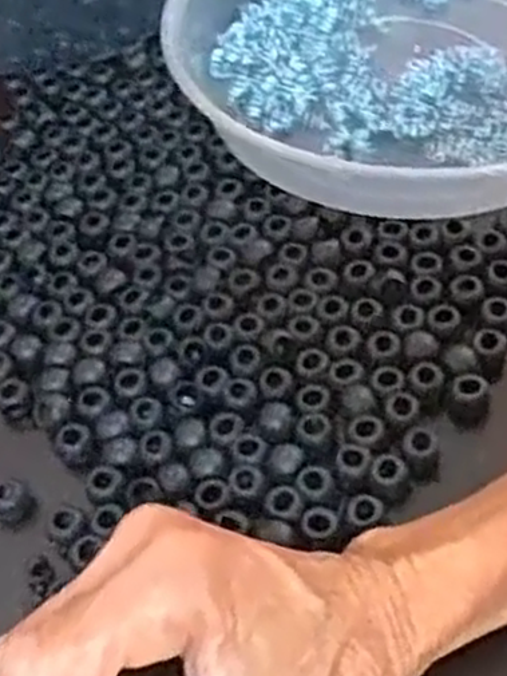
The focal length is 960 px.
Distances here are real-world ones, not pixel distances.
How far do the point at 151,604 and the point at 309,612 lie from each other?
4.4cm

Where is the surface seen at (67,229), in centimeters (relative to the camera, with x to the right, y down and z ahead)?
(-8.6, -5.0, 44.0)

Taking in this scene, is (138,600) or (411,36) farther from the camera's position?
(411,36)

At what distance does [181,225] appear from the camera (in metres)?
0.43

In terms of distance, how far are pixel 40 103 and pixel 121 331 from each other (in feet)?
0.55

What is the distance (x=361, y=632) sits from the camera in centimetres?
26.5

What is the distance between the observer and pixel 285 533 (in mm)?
335

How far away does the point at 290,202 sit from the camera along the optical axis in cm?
42.6

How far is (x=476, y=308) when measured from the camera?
0.38 m

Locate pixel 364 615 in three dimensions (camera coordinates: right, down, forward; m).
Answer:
(0.030, 0.075, 0.269)

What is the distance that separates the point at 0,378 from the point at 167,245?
9.2 cm

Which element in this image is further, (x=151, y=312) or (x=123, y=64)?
(x=123, y=64)

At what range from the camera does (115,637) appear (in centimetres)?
24.1

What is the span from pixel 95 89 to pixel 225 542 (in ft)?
1.04

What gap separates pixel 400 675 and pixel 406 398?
0.12m

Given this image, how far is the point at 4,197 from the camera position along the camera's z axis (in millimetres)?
461

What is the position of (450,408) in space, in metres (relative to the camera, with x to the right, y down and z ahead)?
(0.074, 0.026, 0.365)

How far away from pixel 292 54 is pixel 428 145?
0.309 feet

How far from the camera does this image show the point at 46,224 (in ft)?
1.46

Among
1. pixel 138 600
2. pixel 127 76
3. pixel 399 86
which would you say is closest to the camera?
pixel 138 600

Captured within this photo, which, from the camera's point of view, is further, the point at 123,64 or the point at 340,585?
the point at 123,64

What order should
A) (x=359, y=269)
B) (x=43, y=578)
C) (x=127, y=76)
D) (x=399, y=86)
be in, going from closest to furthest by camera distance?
(x=43, y=578) < (x=359, y=269) < (x=399, y=86) < (x=127, y=76)

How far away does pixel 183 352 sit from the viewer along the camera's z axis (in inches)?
15.22
